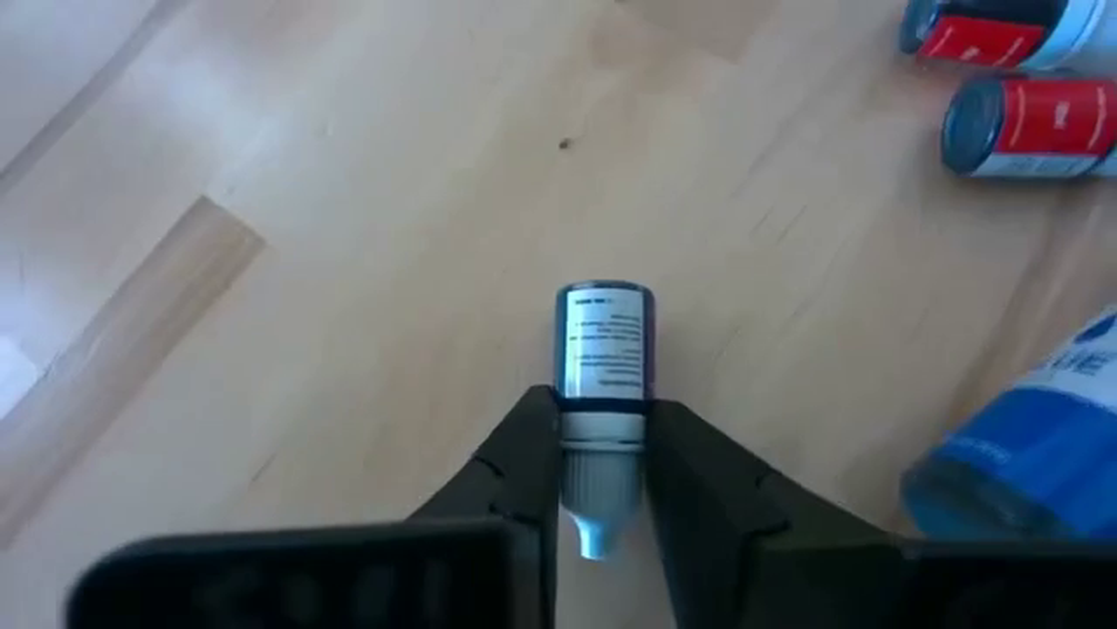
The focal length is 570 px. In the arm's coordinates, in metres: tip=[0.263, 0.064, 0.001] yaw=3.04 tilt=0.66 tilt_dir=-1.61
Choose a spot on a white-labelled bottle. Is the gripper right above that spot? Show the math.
White-labelled bottle: at (606, 341)
Where the gripper would land: (615, 420)
Error right in the image ≈ -0.002 m
Error up in the image ≈ 0.010 m
Image right, in the arm's axes = (cos(yaw), sin(yaw)) = (cos(3.04), sin(3.04)) = (-0.995, 0.101)
Image up, in the arm's axes = (-sin(yaw), cos(yaw)) = (-0.101, -0.995)
Move = error right × image right + error up × image up = -0.002 × (-0.995, 0.101) + 0.010 × (-0.101, -0.995) = (0.001, -0.010) m
Goal = tip + move = (0.263, 0.064) + (0.001, -0.010) = (0.264, 0.054) m
Length of the move = √(0.001² + (-0.010)²) = 0.010 m
Lined up (within 0.02 m)? 0.010 < 0.02, so yes
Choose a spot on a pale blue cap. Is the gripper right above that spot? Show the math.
Pale blue cap: at (594, 526)
Where the gripper would land: (615, 420)
Error right in the image ≈ -0.005 m
Error up in the image ≈ -0.020 m
Image right, in the arm's axes = (cos(yaw), sin(yaw)) = (cos(3.04), sin(3.04)) = (-0.995, 0.101)
Image up, in the arm's axes = (-sin(yaw), cos(yaw)) = (-0.101, -0.995)
Move = error right × image right + error up × image up = -0.005 × (-0.995, 0.101) + (-0.020) × (-0.101, -0.995) = (0.007, 0.019) m
Goal = tip + move = (0.263, 0.064) + (0.007, 0.019) = (0.270, 0.083) m
Length of the move = √(0.007² + 0.019²) = 0.02025 m
Lined up (within 0.02 m)? 0.02025 ≥ 0.02, so no
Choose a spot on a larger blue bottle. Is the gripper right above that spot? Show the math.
Larger blue bottle: at (1030, 458)
Where the gripper would land: (615, 420)
Error right in the image ≈ 0.057 m
Error up in the image ≈ -0.010 m
Image right, in the arm's axes = (cos(yaw), sin(yaw)) = (cos(3.04), sin(3.04)) = (-0.995, 0.101)
Image up, in the arm's axes = (-sin(yaw), cos(yaw)) = (-0.101, -0.995)
Move = error right × image right + error up × image up = 0.057 × (-0.995, 0.101) + (-0.010) × (-0.101, -0.995) = (-0.056, 0.016) m
Goal = tip + move = (0.263, 0.064) + (-0.056, 0.016) = (0.207, 0.080) m
Length of the move = √((-0.056)² + 0.016²) = 0.058 m
Lined up (within 0.02 m)? 0.058 ≥ 0.02, so no
